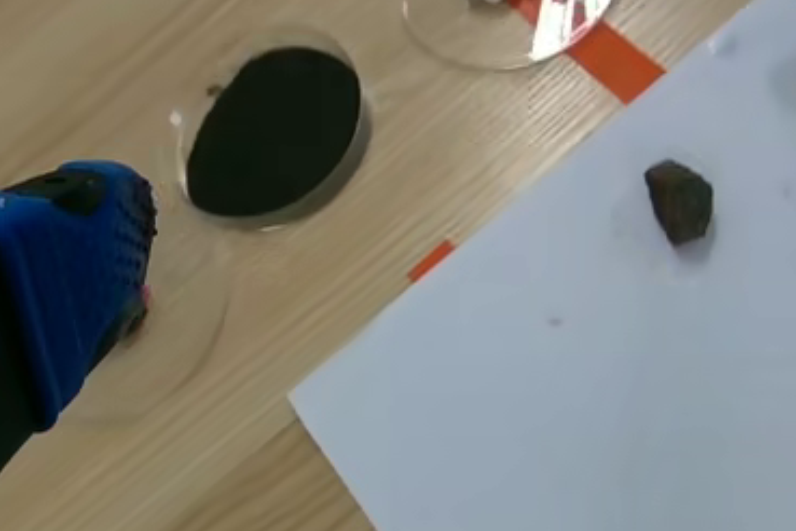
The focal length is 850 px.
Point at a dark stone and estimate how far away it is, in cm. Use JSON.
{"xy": [680, 193], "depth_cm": 27.3}
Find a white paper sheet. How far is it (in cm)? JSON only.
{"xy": [622, 450], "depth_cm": 26.5}
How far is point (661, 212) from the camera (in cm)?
28.1
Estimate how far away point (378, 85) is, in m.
0.348
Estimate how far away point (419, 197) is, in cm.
32.1
